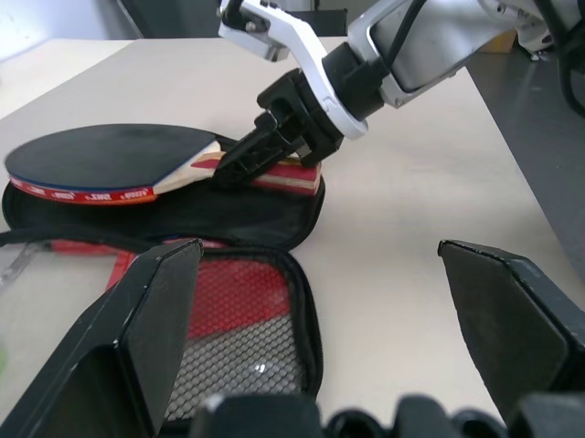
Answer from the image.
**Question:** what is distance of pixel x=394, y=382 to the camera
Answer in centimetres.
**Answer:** 17.9 cm

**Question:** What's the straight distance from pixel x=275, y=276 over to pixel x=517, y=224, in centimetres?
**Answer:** 18.5 cm

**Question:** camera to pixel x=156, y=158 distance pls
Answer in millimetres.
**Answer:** 283 mm

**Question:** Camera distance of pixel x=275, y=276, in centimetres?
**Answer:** 22.5 cm

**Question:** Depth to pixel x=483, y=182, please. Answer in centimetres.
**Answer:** 30.2 cm

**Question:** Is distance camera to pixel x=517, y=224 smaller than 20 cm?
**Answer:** No

